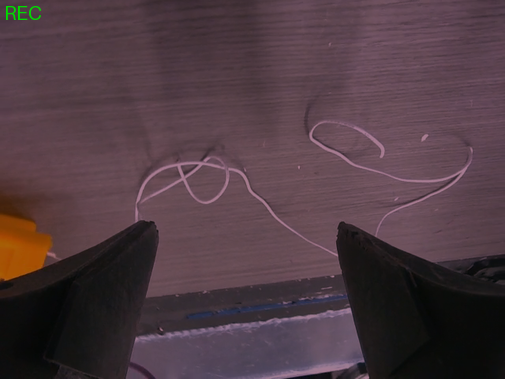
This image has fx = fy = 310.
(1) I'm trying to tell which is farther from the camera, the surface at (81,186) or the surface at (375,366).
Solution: My answer is the surface at (81,186).
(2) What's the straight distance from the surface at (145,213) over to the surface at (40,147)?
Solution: I'd say 2.9 in.
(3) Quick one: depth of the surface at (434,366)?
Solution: I'd estimate 2.9 in.
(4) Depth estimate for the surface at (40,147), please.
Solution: I'd estimate 6.3 in.
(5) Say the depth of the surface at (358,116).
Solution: That's 6.8 in.
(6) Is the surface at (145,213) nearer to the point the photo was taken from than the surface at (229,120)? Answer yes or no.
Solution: No.
